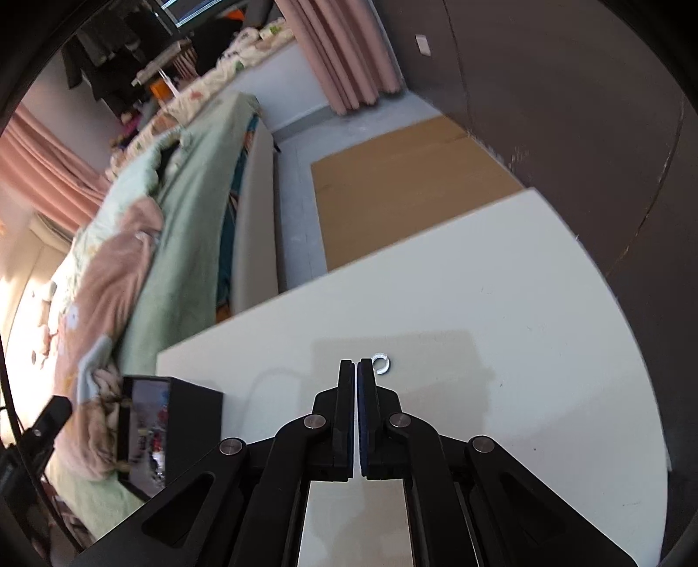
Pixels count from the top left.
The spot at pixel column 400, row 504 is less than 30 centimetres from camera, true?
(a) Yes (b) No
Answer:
a
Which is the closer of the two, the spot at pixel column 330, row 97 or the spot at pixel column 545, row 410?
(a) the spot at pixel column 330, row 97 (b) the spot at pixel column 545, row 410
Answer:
b
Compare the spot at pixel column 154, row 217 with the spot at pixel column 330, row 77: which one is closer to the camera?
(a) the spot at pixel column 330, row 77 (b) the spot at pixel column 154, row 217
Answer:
b
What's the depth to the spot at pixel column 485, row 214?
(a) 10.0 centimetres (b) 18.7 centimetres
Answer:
b
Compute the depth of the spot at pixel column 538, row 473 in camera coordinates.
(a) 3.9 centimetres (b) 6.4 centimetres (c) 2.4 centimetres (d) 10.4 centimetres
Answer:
d
